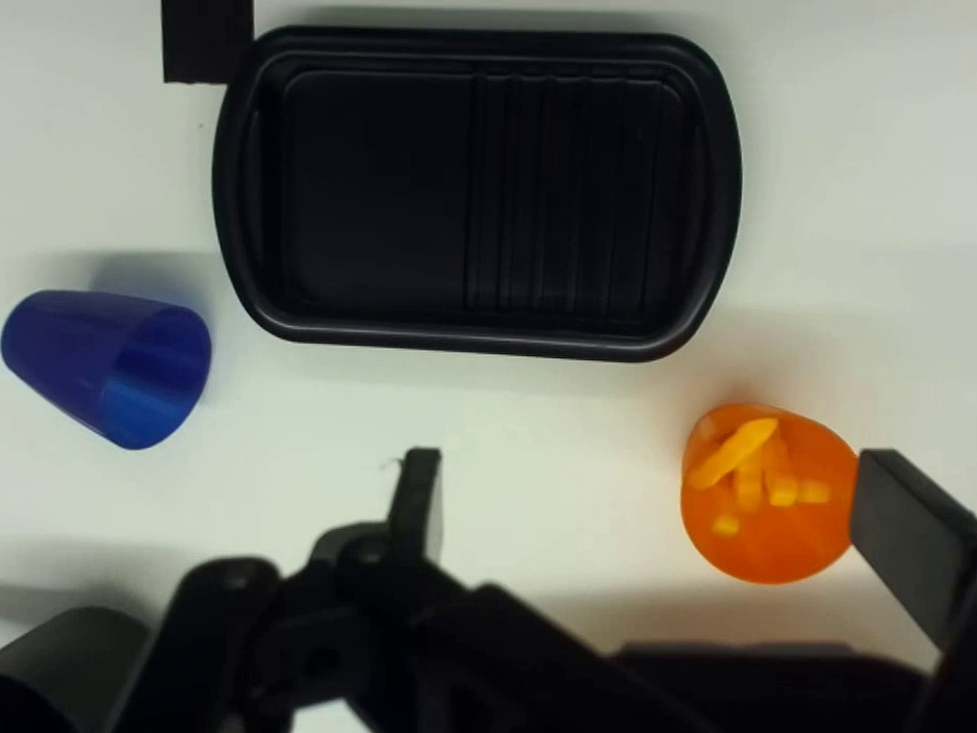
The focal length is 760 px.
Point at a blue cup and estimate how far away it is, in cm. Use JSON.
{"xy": [106, 352], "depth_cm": 35.9}
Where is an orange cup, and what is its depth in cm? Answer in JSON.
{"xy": [768, 516], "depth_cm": 37.2}
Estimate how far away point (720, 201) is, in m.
0.37
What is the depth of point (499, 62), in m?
0.38
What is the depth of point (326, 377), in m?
0.43
